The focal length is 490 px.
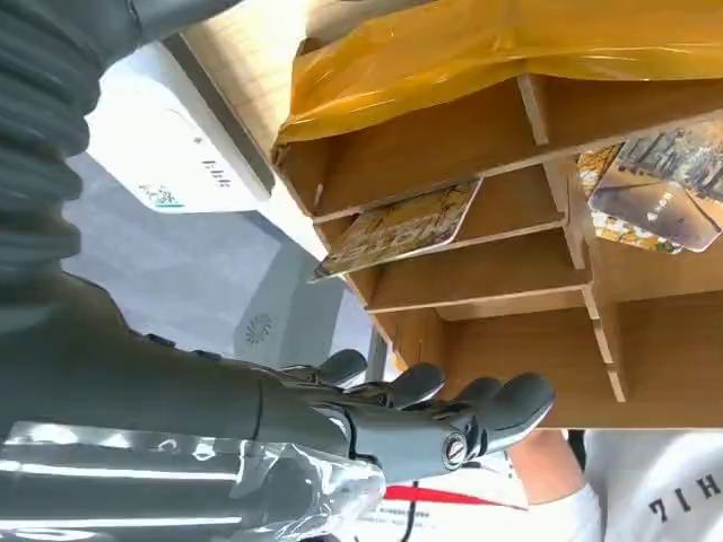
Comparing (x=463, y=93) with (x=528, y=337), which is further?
(x=528, y=337)

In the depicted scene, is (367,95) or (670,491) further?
(670,491)

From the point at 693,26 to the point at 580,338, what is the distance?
0.489 feet

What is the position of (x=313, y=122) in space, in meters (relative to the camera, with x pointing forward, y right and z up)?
(0.184, -0.017, 0.055)

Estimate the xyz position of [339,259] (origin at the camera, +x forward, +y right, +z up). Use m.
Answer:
(0.161, -0.007, 0.004)

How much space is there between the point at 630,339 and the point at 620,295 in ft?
0.070

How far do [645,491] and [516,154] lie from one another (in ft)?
2.411

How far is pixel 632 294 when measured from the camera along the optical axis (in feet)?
0.721

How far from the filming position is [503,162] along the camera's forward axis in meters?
0.154

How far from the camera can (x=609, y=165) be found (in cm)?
18.3

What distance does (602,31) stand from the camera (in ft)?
0.416

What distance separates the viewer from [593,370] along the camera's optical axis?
0.717 ft

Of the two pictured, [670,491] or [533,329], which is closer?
[533,329]

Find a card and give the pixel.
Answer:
(400,226)

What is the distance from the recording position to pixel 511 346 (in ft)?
0.821

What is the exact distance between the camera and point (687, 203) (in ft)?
0.587

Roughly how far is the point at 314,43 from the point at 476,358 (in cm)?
17.4

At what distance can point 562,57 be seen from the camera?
131 mm
